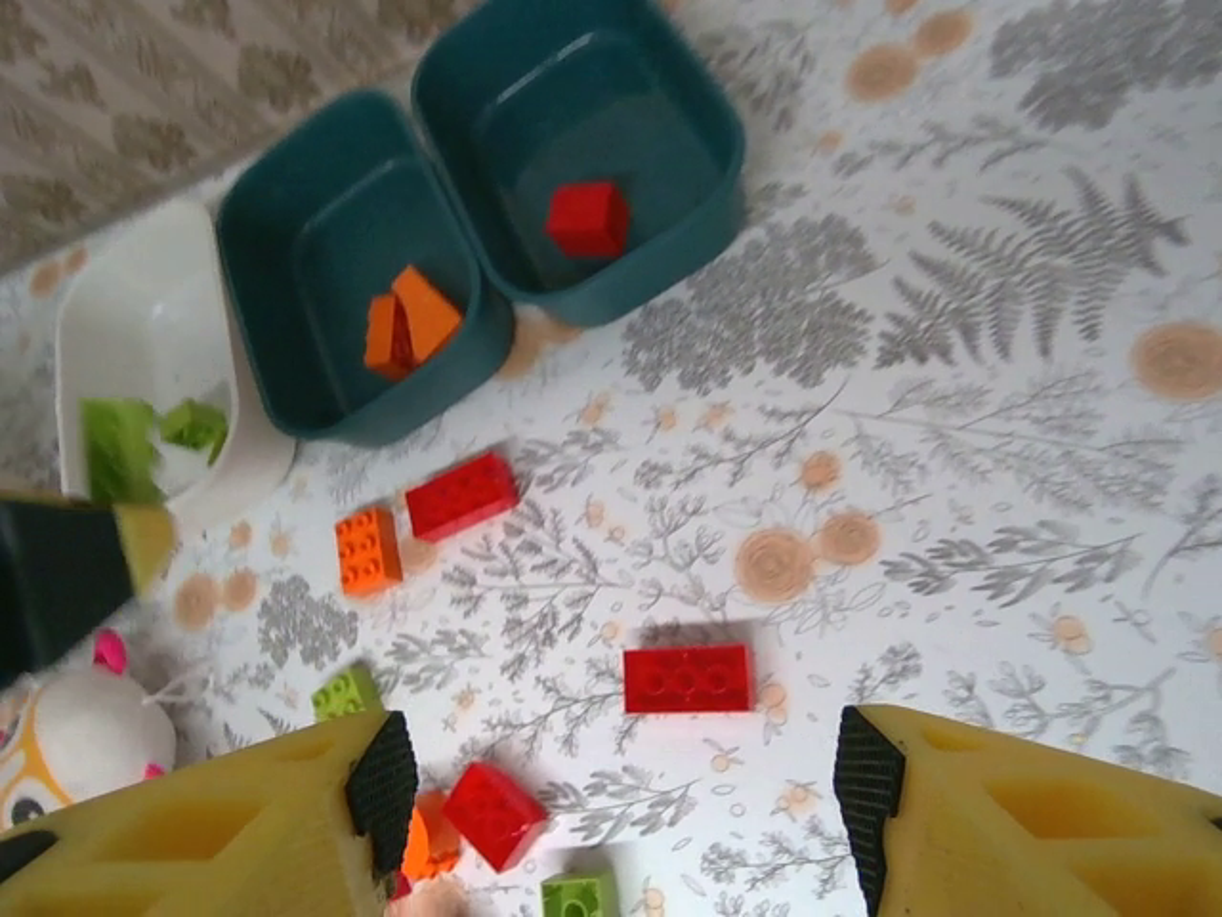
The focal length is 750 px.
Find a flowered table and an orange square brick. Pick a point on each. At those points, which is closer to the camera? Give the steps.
Flowered table: pixel (993, 381), depth ≈ 37.7 cm
Orange square brick: pixel (367, 549), depth ≈ 45.8 cm
Compare the depths: 37.7 < 45.8
Closer: flowered table
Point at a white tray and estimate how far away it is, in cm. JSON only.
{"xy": [117, 306], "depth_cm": 59.3}
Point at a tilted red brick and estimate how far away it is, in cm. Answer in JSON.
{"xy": [493, 809], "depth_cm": 38.5}
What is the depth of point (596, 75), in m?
0.522
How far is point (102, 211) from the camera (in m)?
0.728
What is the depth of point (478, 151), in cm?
53.5
